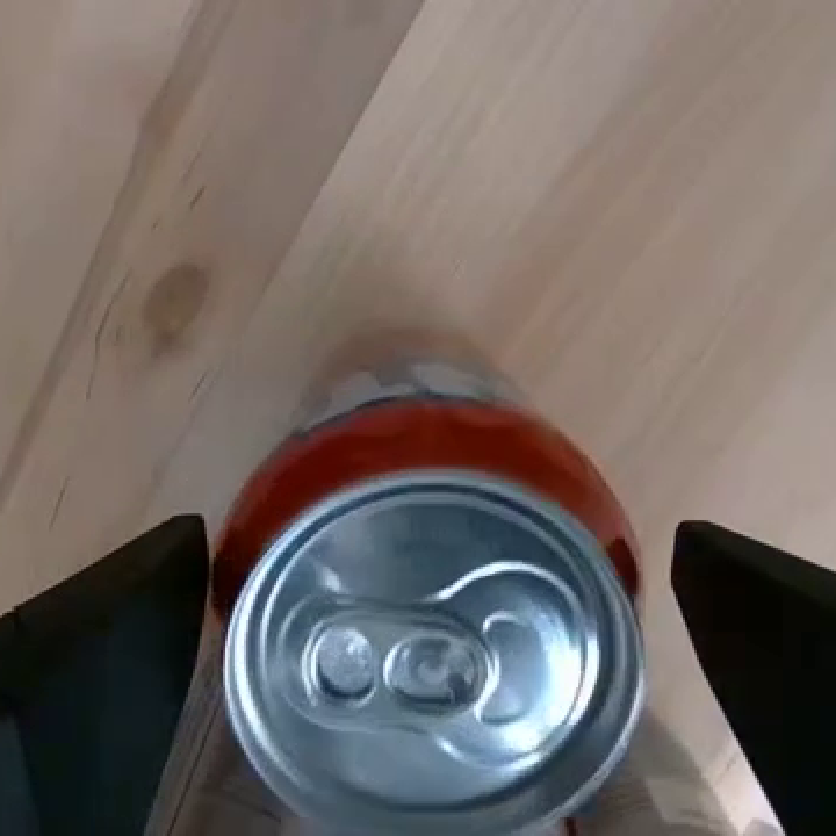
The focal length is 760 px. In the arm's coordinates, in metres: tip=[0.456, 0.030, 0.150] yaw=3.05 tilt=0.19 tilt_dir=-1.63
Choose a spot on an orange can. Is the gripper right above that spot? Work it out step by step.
Orange can: at (430, 651)
Where the gripper would land: (460, 545)
Error right in the image ≈ -0.004 m
Error up in the image ≈ -0.009 m
Image right, in the arm's axes = (cos(yaw), sin(yaw)) = (cos(3.05), sin(3.05)) = (-0.996, 0.091)
Image up, in the arm's axes = (-sin(yaw), cos(yaw)) = (-0.091, -0.996)
Move = error right × image right + error up × image up = -0.004 × (-0.996, 0.091) + (-0.009) × (-0.091, -0.996) = (0.005, 0.009) m
Target = tip + move = (0.456, 0.030) + (0.005, 0.009) = (0.461, 0.039) m
Length of the move = √(0.005² + 0.009²) = 0.010 m
Lined up (within 0.02 m)? 0.010 < 0.02, so yes
